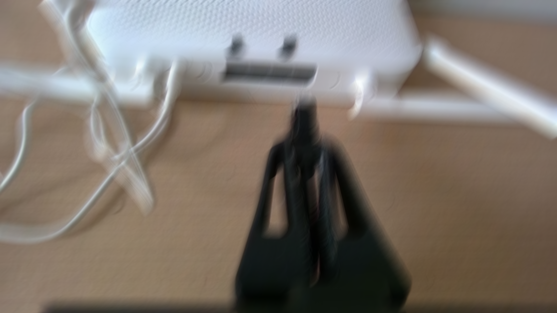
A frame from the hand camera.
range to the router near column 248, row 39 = 161mm
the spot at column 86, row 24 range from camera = 157mm
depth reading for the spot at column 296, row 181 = 101mm
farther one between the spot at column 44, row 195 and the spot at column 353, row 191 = the spot at column 44, row 195
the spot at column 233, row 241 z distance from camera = 142mm
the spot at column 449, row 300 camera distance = 135mm
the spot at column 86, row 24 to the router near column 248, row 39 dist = 91mm
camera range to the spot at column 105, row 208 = 144mm
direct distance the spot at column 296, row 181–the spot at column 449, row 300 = 103mm
